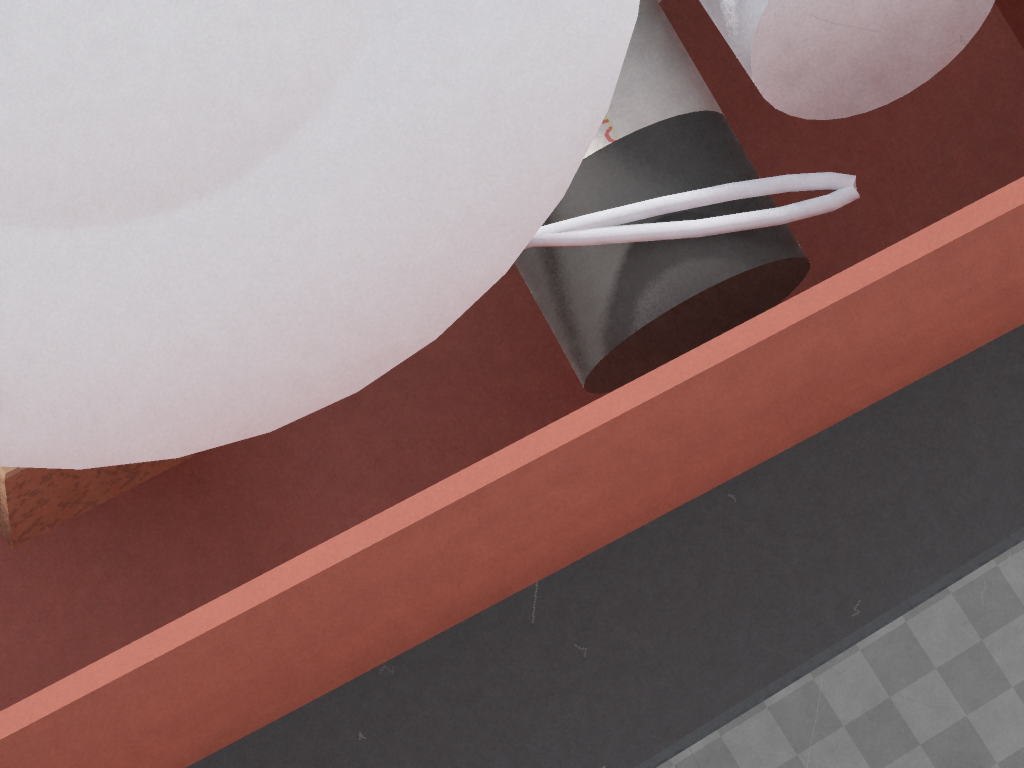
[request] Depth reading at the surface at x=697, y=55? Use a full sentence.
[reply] Relative to the camera, the surface at x=697, y=55 sits at a depth of 66.8 cm.
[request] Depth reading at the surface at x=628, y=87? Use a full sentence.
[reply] Relative to the camera, the surface at x=628, y=87 sits at a depth of 56.7 cm.
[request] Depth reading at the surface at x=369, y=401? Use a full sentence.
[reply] Relative to the camera, the surface at x=369, y=401 sits at a depth of 64.8 cm.
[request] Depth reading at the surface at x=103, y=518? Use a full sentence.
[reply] Relative to the camera, the surface at x=103, y=518 sits at a depth of 64.1 cm.
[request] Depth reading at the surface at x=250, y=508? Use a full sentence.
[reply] Relative to the camera, the surface at x=250, y=508 sits at a depth of 64.2 cm.
